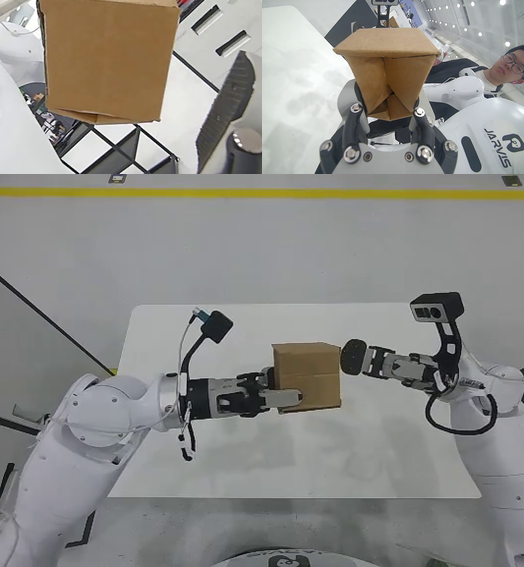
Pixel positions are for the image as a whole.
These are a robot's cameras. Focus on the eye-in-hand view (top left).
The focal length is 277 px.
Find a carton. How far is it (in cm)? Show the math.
Position in the image: (107, 48)
Opposite edges: (44, 49), (172, 49)
Size in pixels = 172 − 44 = 128 px
Actual size ≈ 7.7 cm
Depth = focal length × actual size ÷ size in pixels = 277 × 7.7 ÷ 128 = 16.7 cm
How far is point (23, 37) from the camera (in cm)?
58.5
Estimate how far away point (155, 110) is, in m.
0.18
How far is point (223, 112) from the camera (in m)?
0.09
